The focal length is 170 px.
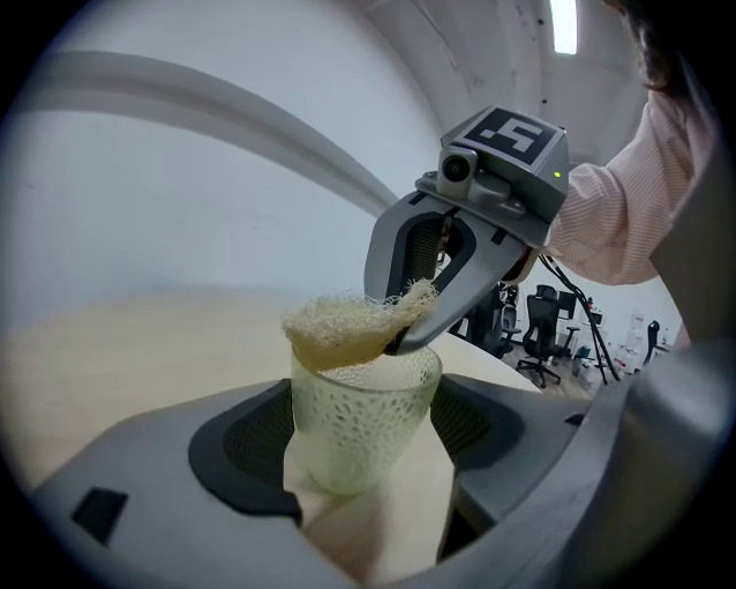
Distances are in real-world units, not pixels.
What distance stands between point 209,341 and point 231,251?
46.7 centimetres

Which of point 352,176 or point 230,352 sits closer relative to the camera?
point 230,352

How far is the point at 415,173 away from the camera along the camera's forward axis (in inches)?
47.99

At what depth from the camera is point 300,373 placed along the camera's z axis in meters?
0.066

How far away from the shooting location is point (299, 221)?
71.3cm

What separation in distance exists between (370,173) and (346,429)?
1.041 m

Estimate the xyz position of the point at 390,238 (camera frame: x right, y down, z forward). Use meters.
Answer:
(0.015, -0.037, 0.111)

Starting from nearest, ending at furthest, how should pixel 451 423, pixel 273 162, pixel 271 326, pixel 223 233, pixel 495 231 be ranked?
pixel 451 423 → pixel 495 231 → pixel 271 326 → pixel 223 233 → pixel 273 162

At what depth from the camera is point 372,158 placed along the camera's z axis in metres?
0.808

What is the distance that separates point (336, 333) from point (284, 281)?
73.4 centimetres

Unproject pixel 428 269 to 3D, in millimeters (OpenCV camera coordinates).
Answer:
(47, -19, 131)

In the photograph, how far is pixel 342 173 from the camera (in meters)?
0.821

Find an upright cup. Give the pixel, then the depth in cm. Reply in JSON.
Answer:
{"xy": [362, 408], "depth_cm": 5.7}

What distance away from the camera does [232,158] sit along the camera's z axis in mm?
430

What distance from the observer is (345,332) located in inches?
2.93

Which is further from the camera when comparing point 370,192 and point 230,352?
point 370,192

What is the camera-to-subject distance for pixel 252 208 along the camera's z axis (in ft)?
1.786

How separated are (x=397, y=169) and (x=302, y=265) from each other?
2.936ft
